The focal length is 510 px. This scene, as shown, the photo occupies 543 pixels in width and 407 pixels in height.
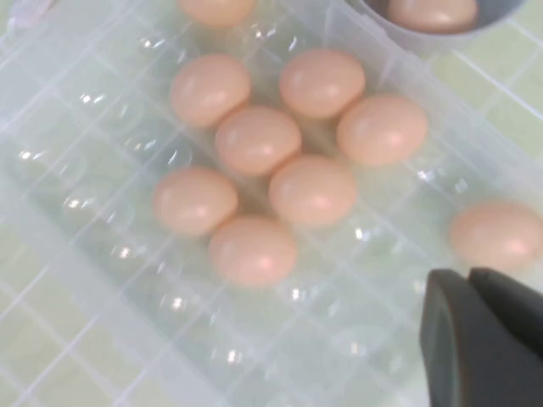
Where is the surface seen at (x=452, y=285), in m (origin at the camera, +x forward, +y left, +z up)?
(0.103, -0.038, -0.015)

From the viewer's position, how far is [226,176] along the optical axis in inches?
13.51

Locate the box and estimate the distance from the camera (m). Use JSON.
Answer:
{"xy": [77, 213], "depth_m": 0.363}

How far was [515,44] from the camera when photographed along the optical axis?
35.3 cm

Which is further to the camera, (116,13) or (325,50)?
(116,13)

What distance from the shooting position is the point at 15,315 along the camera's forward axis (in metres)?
0.357

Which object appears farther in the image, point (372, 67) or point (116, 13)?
point (116, 13)

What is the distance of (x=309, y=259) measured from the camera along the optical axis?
0.343 m

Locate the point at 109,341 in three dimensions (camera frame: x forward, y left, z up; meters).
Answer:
(0.347, 0.104, -0.089)

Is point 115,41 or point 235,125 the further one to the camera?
point 115,41

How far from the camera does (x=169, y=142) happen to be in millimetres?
363

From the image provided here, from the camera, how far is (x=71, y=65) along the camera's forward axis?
37.9 cm

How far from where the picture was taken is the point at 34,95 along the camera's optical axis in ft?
1.238

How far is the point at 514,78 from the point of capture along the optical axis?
0.347 meters

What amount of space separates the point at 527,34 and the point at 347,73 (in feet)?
0.464

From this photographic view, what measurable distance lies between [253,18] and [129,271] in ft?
0.666

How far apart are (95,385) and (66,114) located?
0.627 feet

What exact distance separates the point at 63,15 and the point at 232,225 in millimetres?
215
